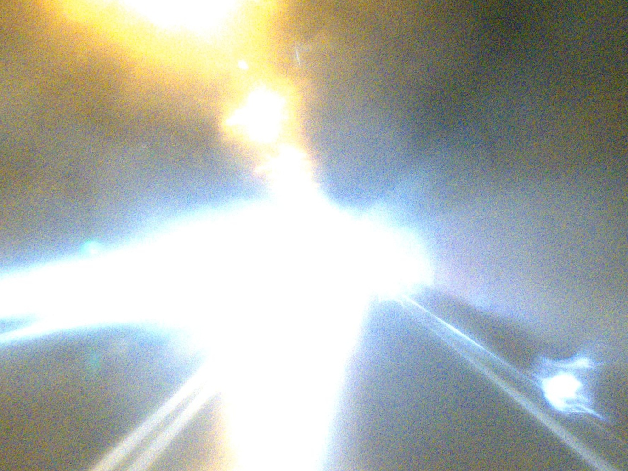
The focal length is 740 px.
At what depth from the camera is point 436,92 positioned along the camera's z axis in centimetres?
1713

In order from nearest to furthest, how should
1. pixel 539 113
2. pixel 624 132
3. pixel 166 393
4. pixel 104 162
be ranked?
pixel 166 393
pixel 624 132
pixel 539 113
pixel 104 162

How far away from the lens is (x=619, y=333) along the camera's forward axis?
29.5 ft

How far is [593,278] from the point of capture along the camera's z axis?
10.5 meters

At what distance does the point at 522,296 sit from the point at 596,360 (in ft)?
16.4

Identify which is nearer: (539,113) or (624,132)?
(624,132)

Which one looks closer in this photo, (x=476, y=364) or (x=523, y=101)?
(x=476, y=364)

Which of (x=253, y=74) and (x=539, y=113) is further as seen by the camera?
(x=253, y=74)

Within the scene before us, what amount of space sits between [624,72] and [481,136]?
8117 millimetres

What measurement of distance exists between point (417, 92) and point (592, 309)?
25.8 ft

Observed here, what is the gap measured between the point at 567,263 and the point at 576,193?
1072 mm

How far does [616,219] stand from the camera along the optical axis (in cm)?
949

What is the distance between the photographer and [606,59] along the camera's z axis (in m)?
9.38

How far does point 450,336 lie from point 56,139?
1028 cm

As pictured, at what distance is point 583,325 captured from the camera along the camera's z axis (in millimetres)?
10255

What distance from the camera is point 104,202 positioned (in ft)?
70.1

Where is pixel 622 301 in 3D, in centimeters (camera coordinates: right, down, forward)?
(396, 80, 930)

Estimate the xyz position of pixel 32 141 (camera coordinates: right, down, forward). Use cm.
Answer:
(-601, -190, 1628)

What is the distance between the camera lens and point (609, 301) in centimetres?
969

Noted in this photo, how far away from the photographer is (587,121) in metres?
10.4

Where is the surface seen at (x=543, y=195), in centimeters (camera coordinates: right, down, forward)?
(402, -67, 1277)

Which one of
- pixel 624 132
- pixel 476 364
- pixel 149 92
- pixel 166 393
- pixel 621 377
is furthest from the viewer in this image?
pixel 149 92

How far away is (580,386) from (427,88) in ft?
34.9
